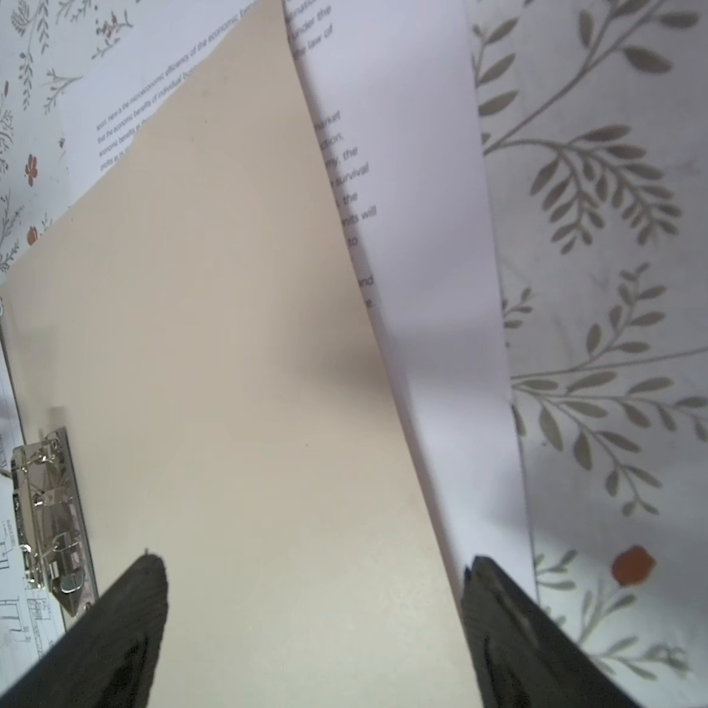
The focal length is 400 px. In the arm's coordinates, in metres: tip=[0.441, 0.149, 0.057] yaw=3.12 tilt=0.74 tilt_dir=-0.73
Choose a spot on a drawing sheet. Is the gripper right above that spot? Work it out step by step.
Drawing sheet: at (381, 56)
Where the gripper would land: (383, 517)
Gap right in the picture ≈ 0.000 m
Gap up in the picture ≈ 0.134 m
Picture right, in the arm's axes = (cos(yaw), sin(yaw)) = (cos(3.12), sin(3.12)) = (-1.000, 0.022)
Picture up, in the arm's axes = (-sin(yaw), cos(yaw)) = (-0.022, -1.000)
Move = gap right × picture right + gap up × picture up = 0.000 × (-1.000, 0.022) + 0.134 × (-0.022, -1.000) = (-0.003, -0.134) m
New position = tip + move = (0.441, 0.149) + (-0.003, -0.134) = (0.438, 0.015) m
Length of the move = √((-0.003)² + (-0.134)²) = 0.134 m
Lined up (within 0.02 m)? 0.134 ≥ 0.02, so no
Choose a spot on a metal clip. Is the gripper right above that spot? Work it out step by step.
Metal clip: at (45, 498)
Where the gripper would land: (383, 517)
Gap right in the picture ≈ -0.202 m
Gap up in the picture ≈ -0.031 m, ignoring height (the point only appears above the landing spot because of the viewpoint)
Picture right, in the arm's axes = (cos(yaw), sin(yaw)) = (cos(3.12), sin(3.12)) = (-1.000, 0.022)
Picture up, in the arm's axes = (-sin(yaw), cos(yaw)) = (-0.022, -1.000)
Move = gap right × picture right + gap up × picture up = -0.202 × (-1.000, 0.022) + (-0.031) × (-0.022, -1.000) = (0.203, 0.027) m
New position = tip + move = (0.441, 0.149) + (0.203, 0.027) = (0.644, 0.176) m
Length of the move = √(0.203² + 0.027²) = 0.205 m
Lined up (within 0.02 m)? 0.205 ≥ 0.02, so no
